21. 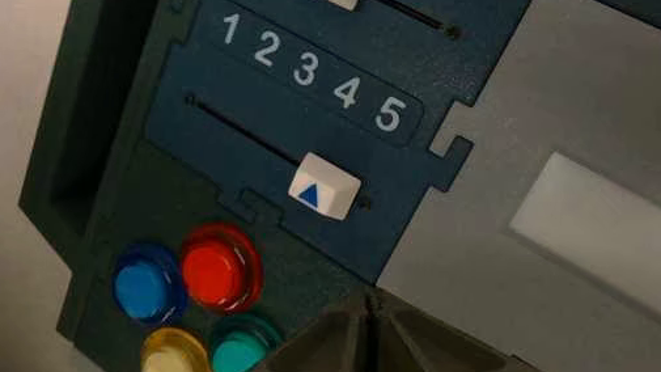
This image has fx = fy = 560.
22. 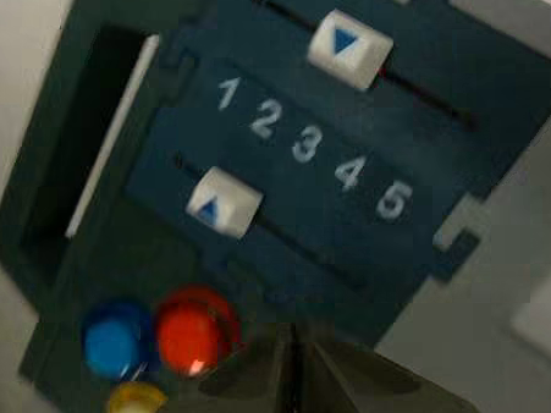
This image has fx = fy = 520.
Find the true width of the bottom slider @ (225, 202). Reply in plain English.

roughly 0.8 inches

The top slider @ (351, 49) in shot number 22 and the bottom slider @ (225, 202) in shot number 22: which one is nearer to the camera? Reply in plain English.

The top slider sits closer.

